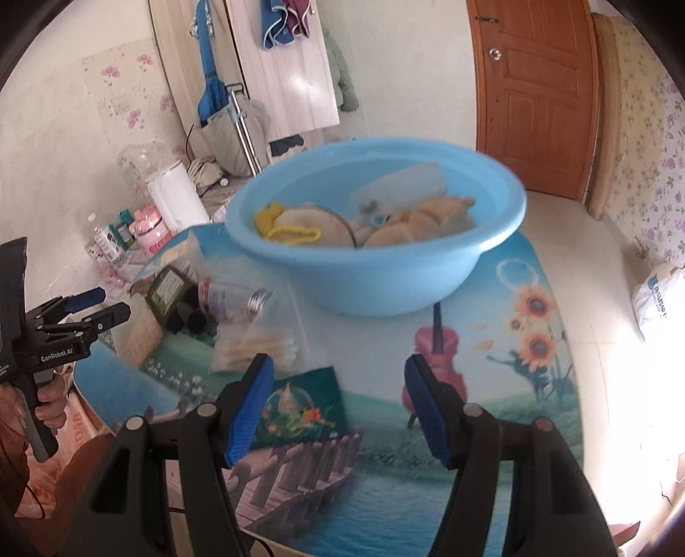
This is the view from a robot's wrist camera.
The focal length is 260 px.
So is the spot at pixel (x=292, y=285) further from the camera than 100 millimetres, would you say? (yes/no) Yes
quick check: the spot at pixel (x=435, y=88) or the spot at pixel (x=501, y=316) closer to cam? The spot at pixel (x=501, y=316)
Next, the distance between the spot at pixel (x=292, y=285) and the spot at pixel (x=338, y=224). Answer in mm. 63 millimetres
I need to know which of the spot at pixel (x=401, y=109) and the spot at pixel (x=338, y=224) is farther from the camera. The spot at pixel (x=401, y=109)
